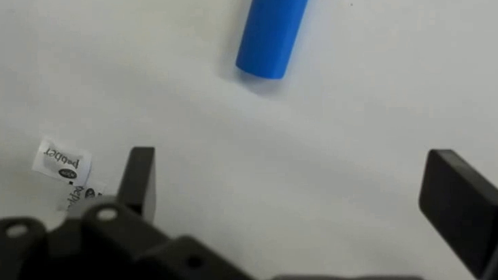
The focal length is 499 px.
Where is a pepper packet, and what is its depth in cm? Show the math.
Position in the image: (60, 163)
Opposite edges: (36, 152), (89, 171)
Size in the image = √((89 - 36)² + (171 - 152)²) = 56 px
True size ≈ 3.8 cm
Depth = focal length × true size / size in the image = 499 × 3.8 / 56 = 33.9 cm
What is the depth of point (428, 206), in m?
0.157
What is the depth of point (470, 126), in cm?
30.5
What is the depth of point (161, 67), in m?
0.313
